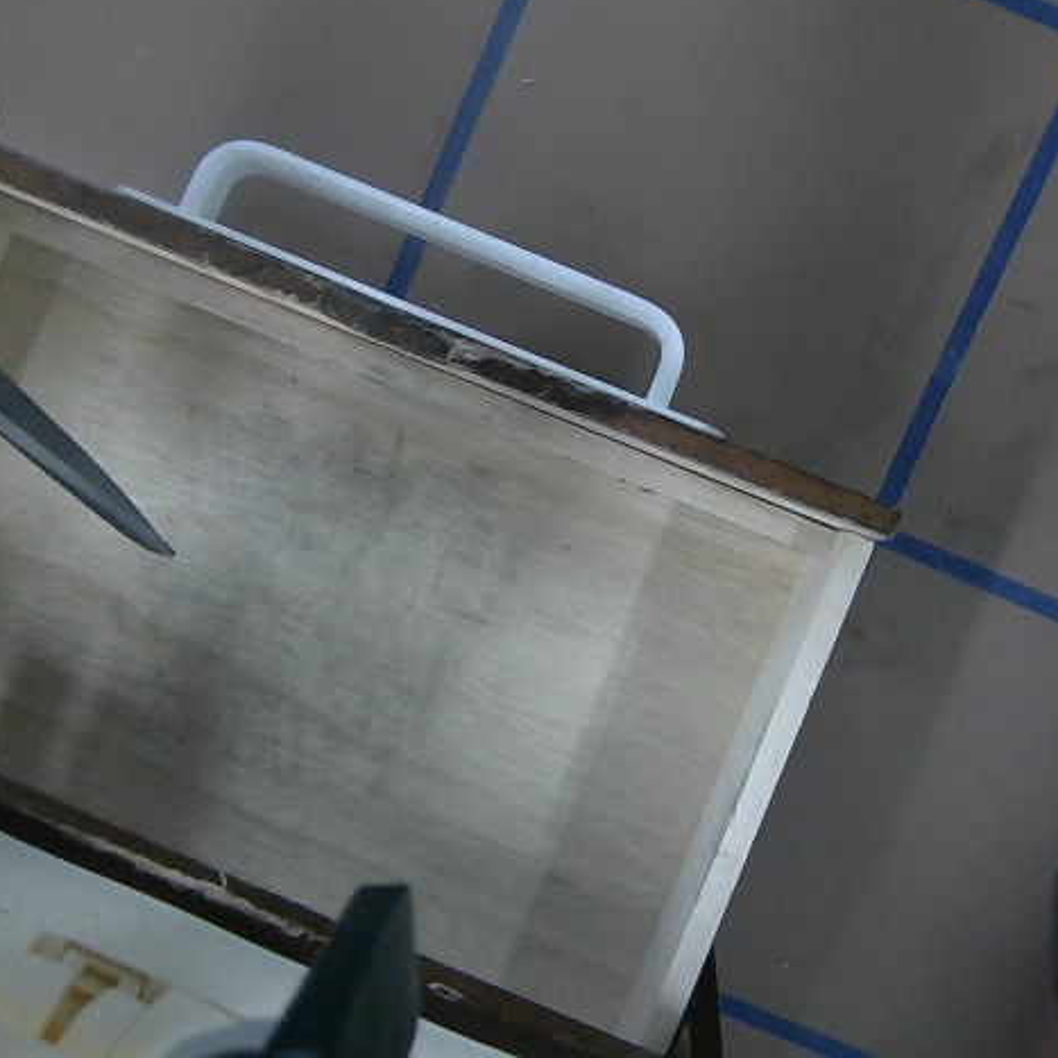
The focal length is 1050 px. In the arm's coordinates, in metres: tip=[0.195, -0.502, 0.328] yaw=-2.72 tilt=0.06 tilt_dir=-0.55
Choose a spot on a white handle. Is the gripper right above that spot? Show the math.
White handle: at (232, 161)
Where the gripper would land: (703, 650)
Error right in the image ≈ -0.149 m
Error up in the image ≈ 0.166 m
Image right, in the arm's axes = (cos(yaw), sin(yaw)) = (cos(-2.72), sin(-2.72)) = (-0.912, -0.409)
Image up, in the arm's axes = (-sin(yaw), cos(yaw)) = (0.409, -0.912)
Move = error right × image right + error up × image up = -0.149 × (-0.912, -0.409) + 0.166 × (0.409, -0.912) = (0.204, -0.090) m
Target = tip + move = (0.195, -0.502) + (0.204, -0.090) = (0.399, -0.592) m
Length of the move = √(0.204² + (-0.090)²) = 0.223 m
Lined up (within 0.02 m)? 0.223 ≥ 0.02, so no
